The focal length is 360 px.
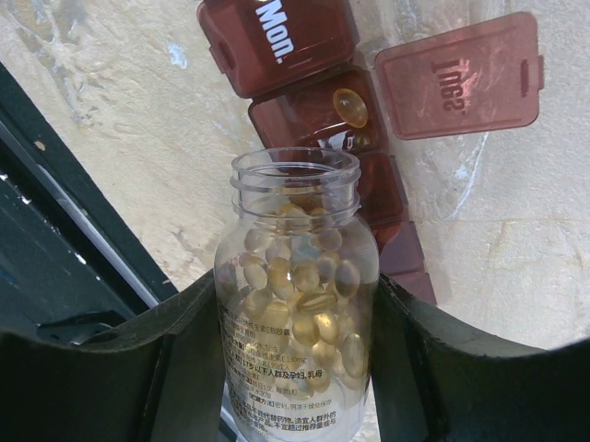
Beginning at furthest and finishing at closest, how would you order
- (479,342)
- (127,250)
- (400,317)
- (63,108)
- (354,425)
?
(127,250), (63,108), (354,425), (400,317), (479,342)

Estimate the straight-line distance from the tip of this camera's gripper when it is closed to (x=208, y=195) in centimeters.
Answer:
5.6

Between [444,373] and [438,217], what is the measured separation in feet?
0.334

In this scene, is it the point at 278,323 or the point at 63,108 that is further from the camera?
the point at 63,108

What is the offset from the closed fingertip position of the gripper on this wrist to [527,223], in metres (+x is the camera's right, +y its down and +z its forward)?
(0.096, -0.019, 0.001)

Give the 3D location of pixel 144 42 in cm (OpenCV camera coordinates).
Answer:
(-5.6, -6.5, 12.7)

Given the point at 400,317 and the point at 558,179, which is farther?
the point at 558,179

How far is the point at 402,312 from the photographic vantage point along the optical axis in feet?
0.304

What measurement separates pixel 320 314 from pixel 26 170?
0.174 metres

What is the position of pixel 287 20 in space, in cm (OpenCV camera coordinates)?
(-0.4, -5.4, 9.4)

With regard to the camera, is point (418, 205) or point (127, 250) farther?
point (127, 250)

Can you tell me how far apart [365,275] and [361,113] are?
0.048m

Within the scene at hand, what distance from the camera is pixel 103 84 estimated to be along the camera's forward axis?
0.457 ft

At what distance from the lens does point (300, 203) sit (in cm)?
9.6

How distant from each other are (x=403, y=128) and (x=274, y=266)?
5.5cm

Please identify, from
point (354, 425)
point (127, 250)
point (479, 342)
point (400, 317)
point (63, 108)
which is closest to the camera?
point (479, 342)

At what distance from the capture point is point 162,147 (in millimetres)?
154

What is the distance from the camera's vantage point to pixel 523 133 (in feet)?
0.418

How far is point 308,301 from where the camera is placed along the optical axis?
9.7 centimetres

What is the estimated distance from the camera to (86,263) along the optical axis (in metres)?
0.209

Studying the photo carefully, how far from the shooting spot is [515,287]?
17.5cm

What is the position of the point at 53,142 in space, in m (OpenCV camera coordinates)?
(-0.124, -0.042, 0.180)

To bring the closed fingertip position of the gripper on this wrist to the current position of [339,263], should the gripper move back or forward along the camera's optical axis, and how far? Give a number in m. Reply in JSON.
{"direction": "back", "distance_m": 0.050}

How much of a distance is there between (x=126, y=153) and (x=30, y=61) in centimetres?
4.6

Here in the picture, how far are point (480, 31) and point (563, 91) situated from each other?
5.7 cm

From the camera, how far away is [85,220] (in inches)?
8.03

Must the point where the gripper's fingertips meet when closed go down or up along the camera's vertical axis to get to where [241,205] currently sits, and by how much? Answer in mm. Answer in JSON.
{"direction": "up", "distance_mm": 24}
